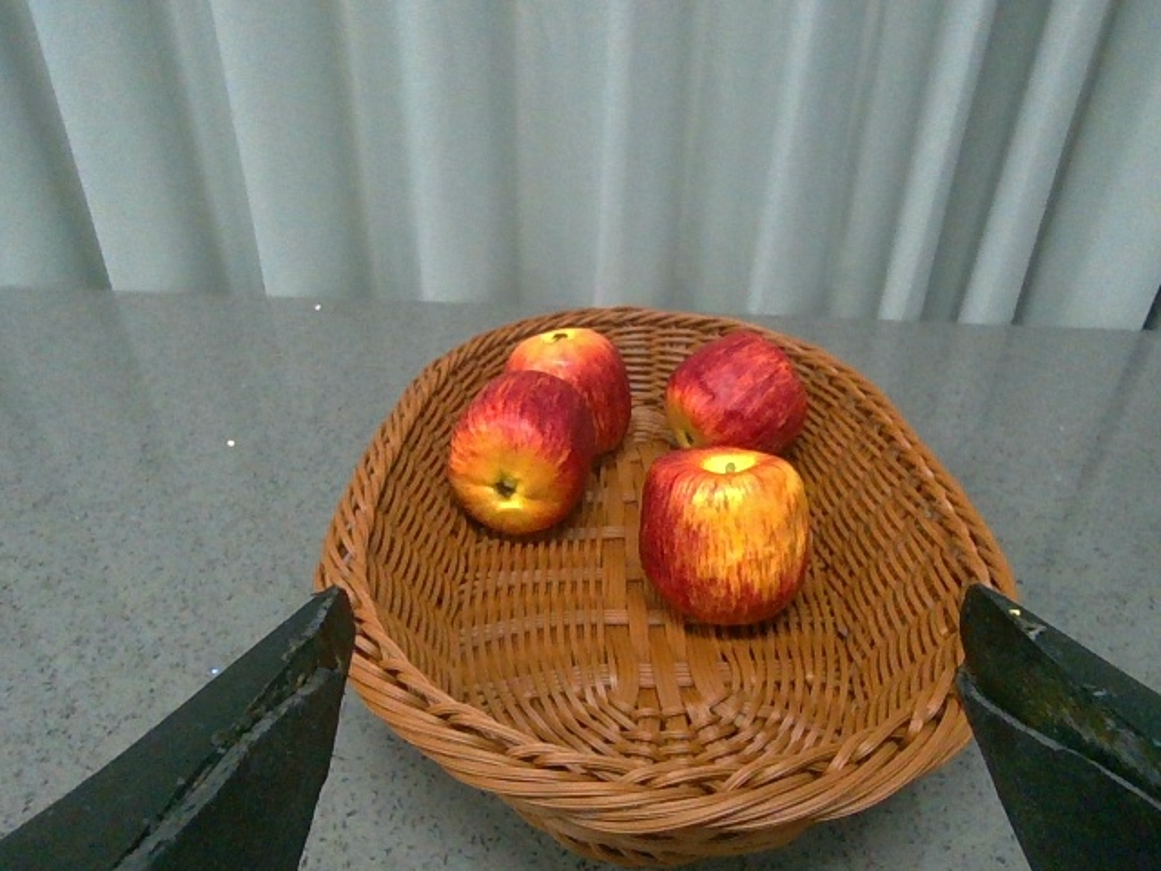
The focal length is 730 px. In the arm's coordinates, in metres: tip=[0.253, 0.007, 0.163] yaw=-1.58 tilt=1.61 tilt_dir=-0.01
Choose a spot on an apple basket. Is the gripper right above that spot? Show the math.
Apple basket: at (438, 697)
Spot straight below the gripper: below the image
Offset right in the image ≈ -0.044 m
Offset up in the image ≈ 0.057 m
Image right, in the arm's axes = (cos(yaw), sin(yaw)) = (cos(-1.58), sin(-1.58)) = (-0.009, -1.000)
Image up, in the arm's axes = (-sin(yaw), cos(yaw)) = (1.000, -0.009)
Move = offset right × image right + offset up × image up = -0.044 × (-0.009, -1.000) + 0.057 × (1.000, -0.009) = (0.057, 0.043) m
Target = tip + move = (0.253, 0.007) + (0.057, 0.043) = (0.310, 0.050) m
Length of the move = √(0.057² + 0.043²) = 0.071 m
Lined up (within 0.02 m)? 0.071 ≥ 0.02, so no
